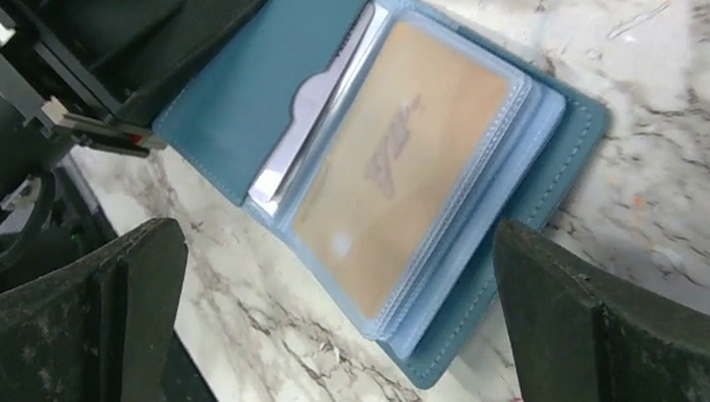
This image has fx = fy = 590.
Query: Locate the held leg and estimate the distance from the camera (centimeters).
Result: I'd need a view that shows the held leg, and this one doesn't.
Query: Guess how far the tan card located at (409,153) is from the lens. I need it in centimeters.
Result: 18.7 cm
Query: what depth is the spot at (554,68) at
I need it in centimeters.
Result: 16.7 cm
